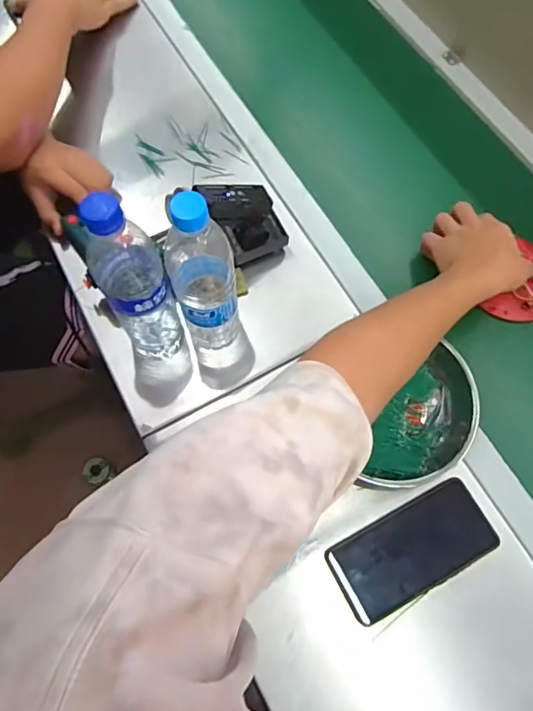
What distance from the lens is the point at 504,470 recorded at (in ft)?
1.740

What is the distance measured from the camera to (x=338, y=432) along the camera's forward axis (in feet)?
1.126

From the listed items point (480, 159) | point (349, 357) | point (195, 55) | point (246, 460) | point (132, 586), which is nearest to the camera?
point (132, 586)

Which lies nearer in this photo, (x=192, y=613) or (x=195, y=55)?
(x=192, y=613)

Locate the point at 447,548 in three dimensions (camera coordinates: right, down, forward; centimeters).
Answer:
(18.0, 19.2, 48.9)

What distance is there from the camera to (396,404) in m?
0.546

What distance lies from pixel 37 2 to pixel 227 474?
0.752m

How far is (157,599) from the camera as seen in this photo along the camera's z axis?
189 mm

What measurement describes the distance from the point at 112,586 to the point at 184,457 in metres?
0.083

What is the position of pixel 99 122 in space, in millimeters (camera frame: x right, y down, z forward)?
(-257, -358, 752)

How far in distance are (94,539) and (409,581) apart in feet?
1.226

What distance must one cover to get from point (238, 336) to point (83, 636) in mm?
458

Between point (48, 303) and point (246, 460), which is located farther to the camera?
point (48, 303)

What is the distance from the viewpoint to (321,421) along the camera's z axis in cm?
33.3

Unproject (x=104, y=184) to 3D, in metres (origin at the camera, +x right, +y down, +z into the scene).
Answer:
(-0.213, -0.225, 0.644)

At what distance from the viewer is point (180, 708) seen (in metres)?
0.171

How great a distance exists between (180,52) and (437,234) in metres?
0.531

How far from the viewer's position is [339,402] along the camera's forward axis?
347mm

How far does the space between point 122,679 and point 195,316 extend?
37.0cm

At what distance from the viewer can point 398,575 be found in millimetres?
480

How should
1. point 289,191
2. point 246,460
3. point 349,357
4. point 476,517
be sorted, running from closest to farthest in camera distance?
point 246,460 < point 349,357 < point 476,517 < point 289,191

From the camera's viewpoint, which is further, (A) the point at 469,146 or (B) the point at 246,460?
(A) the point at 469,146

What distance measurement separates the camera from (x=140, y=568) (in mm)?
197
